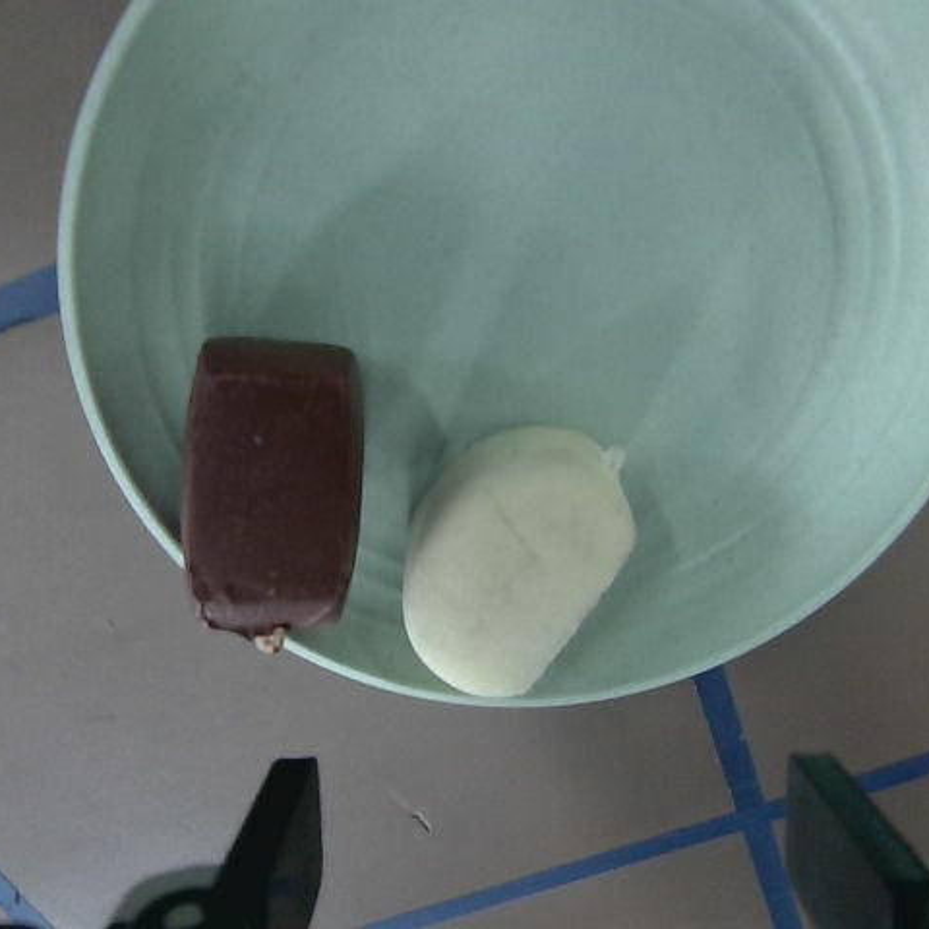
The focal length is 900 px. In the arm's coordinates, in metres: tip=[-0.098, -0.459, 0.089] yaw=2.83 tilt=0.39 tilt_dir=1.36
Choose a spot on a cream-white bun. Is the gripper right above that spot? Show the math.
Cream-white bun: at (517, 560)
Spot straight below the gripper: (524, 618)
Offset right in the image: about -0.002 m
Offset up in the image: about 0.015 m
Image right, in the arm's axes = (cos(yaw), sin(yaw)) = (cos(2.83), sin(2.83)) = (-0.952, 0.307)
Image up, in the arm's axes = (-sin(yaw), cos(yaw)) = (-0.307, -0.952)
Move = offset right * image right + offset up * image up = -0.002 * (-0.952, 0.307) + 0.015 * (-0.307, -0.952) = (-0.003, -0.015) m
Goal = tip + move = (-0.098, -0.459) + (-0.003, -0.015) = (-0.101, -0.474) m
Distance to move = sqrt((-0.003)^2 + (-0.015)^2) = 0.015 m
Lined up (within 0.02 m)? 0.015 < 0.02, so yes
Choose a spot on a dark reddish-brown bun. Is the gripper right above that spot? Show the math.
Dark reddish-brown bun: at (271, 486)
Spot straight below the gripper: (524, 618)
Offset right in the image: about -0.052 m
Offset up in the image: about 0.038 m
Image right, in the arm's axes = (cos(yaw), sin(yaw)) = (cos(2.83), sin(2.83)) = (-0.952, 0.307)
Image up, in the arm's axes = (-sin(yaw), cos(yaw)) = (-0.307, -0.952)
Move = offset right * image right + offset up * image up = -0.052 * (-0.952, 0.307) + 0.038 * (-0.307, -0.952) = (0.038, -0.052) m
Goal = tip + move = (-0.098, -0.459) + (0.038, -0.052) = (-0.060, -0.511) m
Distance to move = sqrt(0.038^2 + (-0.052)^2) = 0.064 m
Lined up (within 0.02 m)? 0.064 >= 0.02, so no
